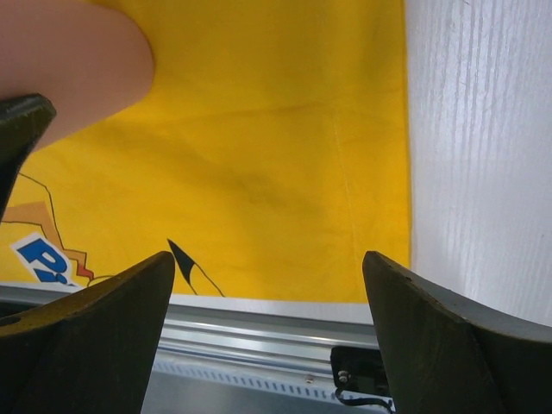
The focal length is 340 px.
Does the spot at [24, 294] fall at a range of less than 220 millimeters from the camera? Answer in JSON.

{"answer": false}

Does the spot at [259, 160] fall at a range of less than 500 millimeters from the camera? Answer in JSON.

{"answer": true}

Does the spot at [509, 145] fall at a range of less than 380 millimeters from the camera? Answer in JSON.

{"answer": true}

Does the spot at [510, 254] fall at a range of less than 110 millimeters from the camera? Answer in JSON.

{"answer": false}

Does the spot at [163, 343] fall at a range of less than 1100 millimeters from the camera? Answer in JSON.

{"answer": true}

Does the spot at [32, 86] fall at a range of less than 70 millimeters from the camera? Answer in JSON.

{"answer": false}

